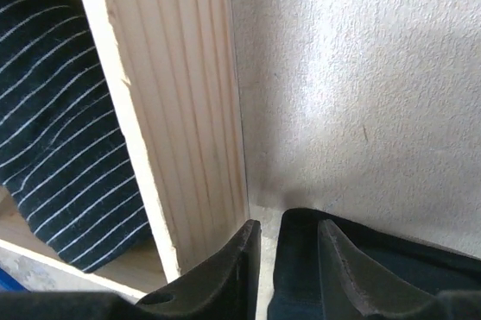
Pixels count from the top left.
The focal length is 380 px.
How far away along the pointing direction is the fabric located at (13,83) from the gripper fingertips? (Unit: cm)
0.9 cm
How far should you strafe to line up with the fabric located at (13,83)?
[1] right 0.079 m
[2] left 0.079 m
2
